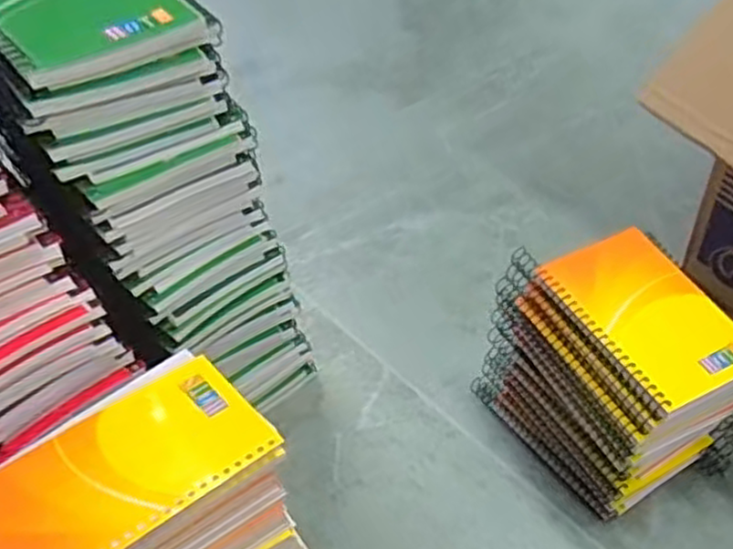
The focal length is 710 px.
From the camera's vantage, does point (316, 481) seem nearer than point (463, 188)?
Yes

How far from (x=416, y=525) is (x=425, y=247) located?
293 mm

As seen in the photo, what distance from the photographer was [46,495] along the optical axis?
0.367m

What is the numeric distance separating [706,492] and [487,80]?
590mm

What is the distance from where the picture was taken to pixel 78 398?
450 mm

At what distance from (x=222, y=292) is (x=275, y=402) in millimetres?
118

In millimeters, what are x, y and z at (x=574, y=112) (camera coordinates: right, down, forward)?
(238, -182, 807)

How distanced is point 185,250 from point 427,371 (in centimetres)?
20.9

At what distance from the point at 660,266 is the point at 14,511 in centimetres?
37.4

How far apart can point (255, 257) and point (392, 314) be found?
0.171m

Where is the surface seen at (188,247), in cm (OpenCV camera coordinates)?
(-10.0, -1.2, 46.0)

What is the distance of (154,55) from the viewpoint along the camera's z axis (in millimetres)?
383

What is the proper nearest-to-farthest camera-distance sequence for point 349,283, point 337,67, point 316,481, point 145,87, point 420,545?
1. point 145,87
2. point 420,545
3. point 316,481
4. point 349,283
5. point 337,67

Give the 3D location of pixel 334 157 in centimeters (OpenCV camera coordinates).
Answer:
(-2.5, -11.8, 80.0)

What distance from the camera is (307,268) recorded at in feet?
2.201

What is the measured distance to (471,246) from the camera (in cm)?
68.0

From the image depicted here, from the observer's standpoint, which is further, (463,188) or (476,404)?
(463,188)

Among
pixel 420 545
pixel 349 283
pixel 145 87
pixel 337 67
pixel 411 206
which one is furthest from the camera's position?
pixel 337 67

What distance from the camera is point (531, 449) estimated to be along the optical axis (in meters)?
0.497

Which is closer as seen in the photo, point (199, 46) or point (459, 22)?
point (199, 46)

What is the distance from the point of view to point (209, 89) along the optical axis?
0.402m

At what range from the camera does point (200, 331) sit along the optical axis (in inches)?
18.87

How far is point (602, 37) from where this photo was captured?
882 mm
